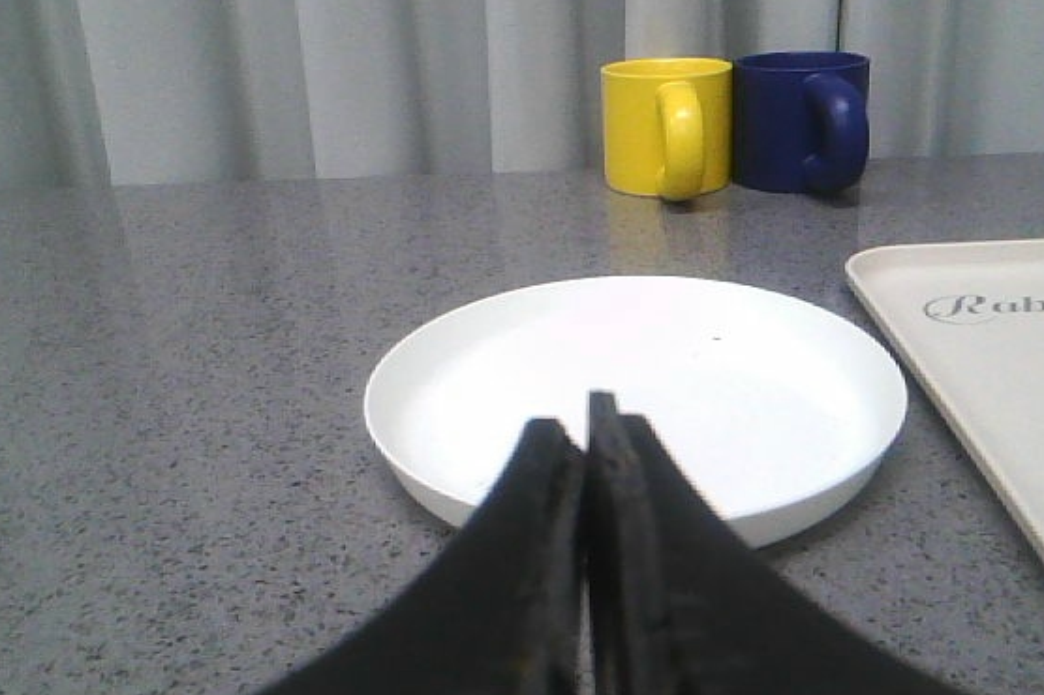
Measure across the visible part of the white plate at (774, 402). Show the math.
True size ≈ 17.9 cm
Edges: (367, 387), (899, 424)
Size in the image = √((899 - 367)² + (424 - 387)²) = 533 px
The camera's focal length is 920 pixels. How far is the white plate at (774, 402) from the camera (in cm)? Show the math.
Depth = focal length · true size / size in the image = 920 · 17.9 / 533 = 30.9 cm
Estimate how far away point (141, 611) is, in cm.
24.7
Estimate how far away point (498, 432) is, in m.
0.327
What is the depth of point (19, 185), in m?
0.707
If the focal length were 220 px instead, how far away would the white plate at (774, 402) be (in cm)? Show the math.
Depth = focal length · true size / size in the image = 220 · 17.9 / 533 = 7.4 cm
